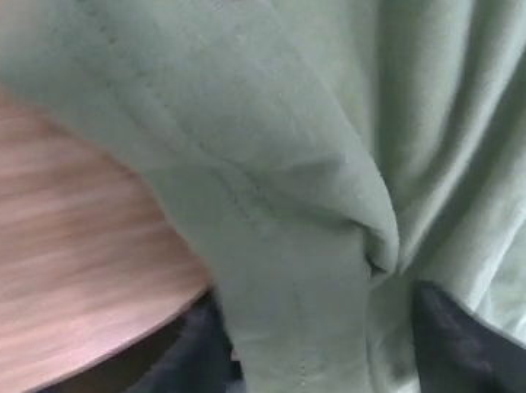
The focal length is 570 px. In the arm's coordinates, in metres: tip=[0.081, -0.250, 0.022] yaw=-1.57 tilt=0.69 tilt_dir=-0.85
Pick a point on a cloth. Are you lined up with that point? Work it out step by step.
Cloth: at (373, 82)
Going straight down, the gripper lands at: (327, 294)
Gap right in the image ~ 0.021 m
Gap up in the image ~ 0.051 m
Image right, in the arm's axes = (cos(yaw), sin(yaw)) = (cos(-1.57), sin(-1.57)) = (0.001, -1.000)
Image up, in the arm's axes = (-sin(yaw), cos(yaw)) = (1.000, 0.001)
Move = gap right * image right + gap up * image up = 0.021 * (0.001, -1.000) + 0.051 * (1.000, 0.001) = (0.051, -0.021) m
New position = tip + move = (0.081, -0.250) + (0.051, -0.021) = (0.132, -0.271) m
Distance to move = sqrt(0.051**2 + (-0.021)**2) = 0.055 m
Lined up (within 0.02 m)? 0.055 >= 0.02, so no
